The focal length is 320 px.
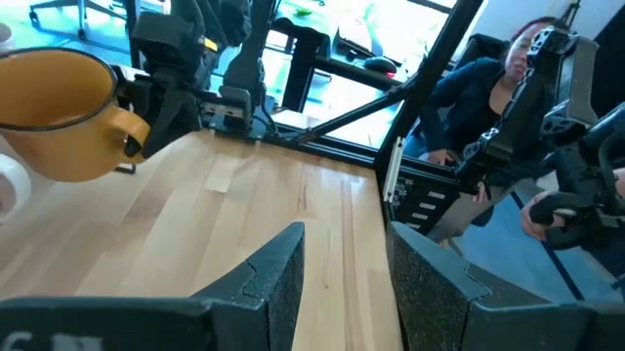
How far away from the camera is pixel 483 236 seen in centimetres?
213.6

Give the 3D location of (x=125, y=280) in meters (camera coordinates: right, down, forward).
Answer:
(-0.271, 0.145, 0.447)

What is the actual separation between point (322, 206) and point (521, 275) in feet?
6.203

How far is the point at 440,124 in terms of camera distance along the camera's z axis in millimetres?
1486

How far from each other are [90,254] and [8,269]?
8.9 centimetres

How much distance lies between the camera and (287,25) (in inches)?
40.90

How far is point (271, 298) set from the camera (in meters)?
0.060

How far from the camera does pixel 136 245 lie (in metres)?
0.489

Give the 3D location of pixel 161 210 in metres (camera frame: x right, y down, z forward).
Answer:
(-0.269, 0.055, 0.550)

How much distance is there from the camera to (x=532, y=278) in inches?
77.31

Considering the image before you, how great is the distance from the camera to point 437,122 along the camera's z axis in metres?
1.487

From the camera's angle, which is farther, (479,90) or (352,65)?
(479,90)

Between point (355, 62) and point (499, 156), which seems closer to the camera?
point (499, 156)

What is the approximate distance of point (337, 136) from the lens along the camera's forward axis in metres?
0.857

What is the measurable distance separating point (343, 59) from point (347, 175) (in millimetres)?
574

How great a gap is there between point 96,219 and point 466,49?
1621 millimetres

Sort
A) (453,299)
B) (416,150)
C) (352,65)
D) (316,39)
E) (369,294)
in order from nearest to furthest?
(453,299) < (369,294) < (316,39) < (352,65) < (416,150)

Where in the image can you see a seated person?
(508, 93)
